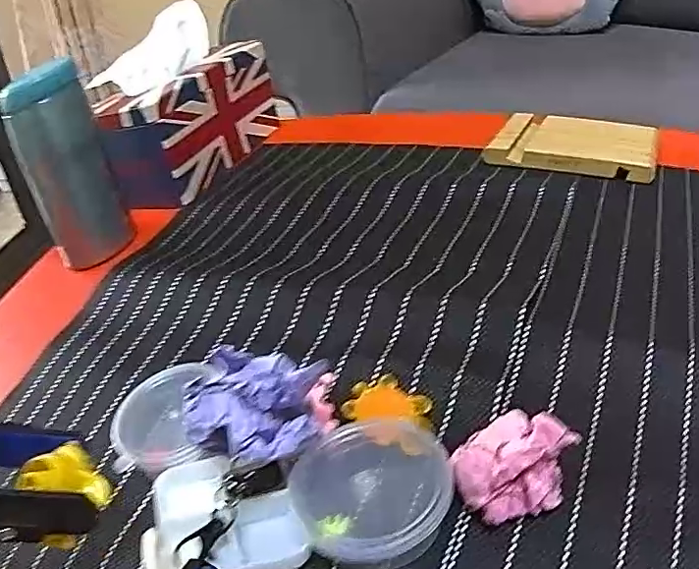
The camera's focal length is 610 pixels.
> By what amount is the surface at [377, 133] deeper than the surface at [438, 371]? (in inches)
It's 10.4 in farther away.
